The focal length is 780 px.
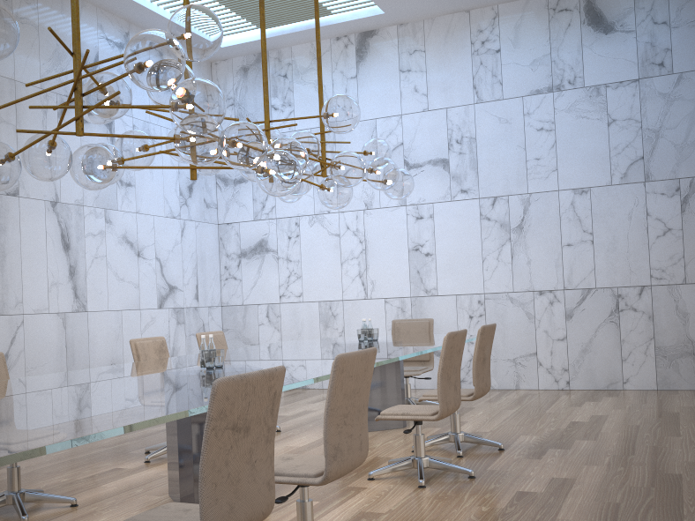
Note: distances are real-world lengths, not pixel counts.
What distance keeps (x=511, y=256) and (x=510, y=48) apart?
2688 millimetres

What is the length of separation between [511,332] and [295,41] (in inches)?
201

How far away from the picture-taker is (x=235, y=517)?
2.61 m

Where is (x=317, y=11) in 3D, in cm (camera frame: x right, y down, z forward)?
(-27, -221, 701)

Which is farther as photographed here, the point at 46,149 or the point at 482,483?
the point at 482,483

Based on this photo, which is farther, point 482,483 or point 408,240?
point 408,240

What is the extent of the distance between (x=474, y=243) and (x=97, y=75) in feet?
21.8

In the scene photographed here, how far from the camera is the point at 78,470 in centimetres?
600

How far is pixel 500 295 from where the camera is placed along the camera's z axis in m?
10.2

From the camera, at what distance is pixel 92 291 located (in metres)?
9.13

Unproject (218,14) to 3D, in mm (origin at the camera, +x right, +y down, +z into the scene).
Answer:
(-1715, -3259, 10382)

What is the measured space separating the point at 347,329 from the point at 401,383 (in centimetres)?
360

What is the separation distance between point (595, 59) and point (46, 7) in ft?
21.5

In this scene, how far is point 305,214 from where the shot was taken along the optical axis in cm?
1132

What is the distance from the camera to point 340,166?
19.5 feet

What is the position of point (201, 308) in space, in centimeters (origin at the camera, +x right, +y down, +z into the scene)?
(-213, 69, 1129)

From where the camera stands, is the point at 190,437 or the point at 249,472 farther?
the point at 190,437

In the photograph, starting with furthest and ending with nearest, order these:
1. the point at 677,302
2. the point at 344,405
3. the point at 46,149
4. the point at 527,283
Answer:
the point at 527,283 > the point at 677,302 > the point at 46,149 > the point at 344,405

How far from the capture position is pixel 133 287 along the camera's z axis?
9.86 meters

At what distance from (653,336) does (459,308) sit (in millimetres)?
2370

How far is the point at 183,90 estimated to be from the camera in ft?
12.5

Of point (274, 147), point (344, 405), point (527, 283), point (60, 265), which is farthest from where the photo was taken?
point (527, 283)

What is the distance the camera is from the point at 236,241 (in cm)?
1174
